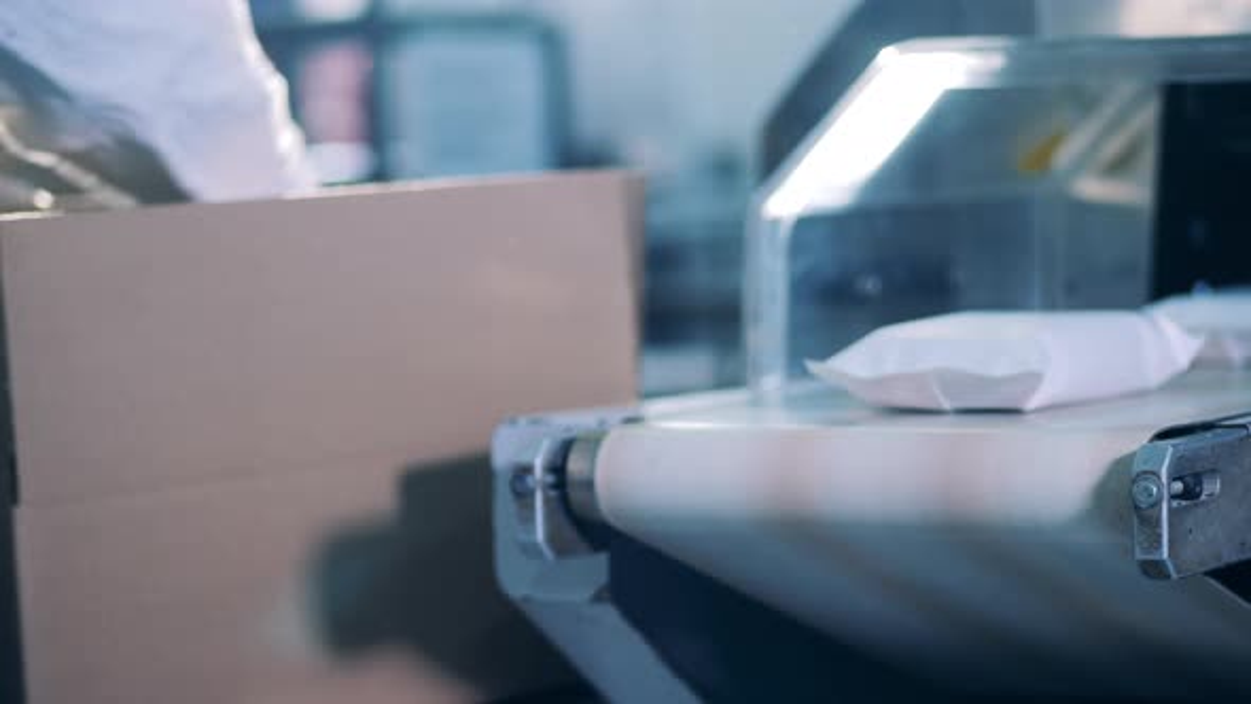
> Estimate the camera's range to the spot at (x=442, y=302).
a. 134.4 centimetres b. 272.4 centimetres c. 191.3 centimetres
a
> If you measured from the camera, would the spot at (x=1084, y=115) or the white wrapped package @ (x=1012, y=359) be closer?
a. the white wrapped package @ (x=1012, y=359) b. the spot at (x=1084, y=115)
a
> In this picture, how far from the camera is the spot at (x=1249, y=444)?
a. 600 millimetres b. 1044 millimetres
b
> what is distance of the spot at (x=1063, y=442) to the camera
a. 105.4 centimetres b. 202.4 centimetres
a
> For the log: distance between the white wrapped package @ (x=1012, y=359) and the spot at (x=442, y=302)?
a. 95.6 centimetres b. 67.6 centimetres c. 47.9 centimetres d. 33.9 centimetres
d
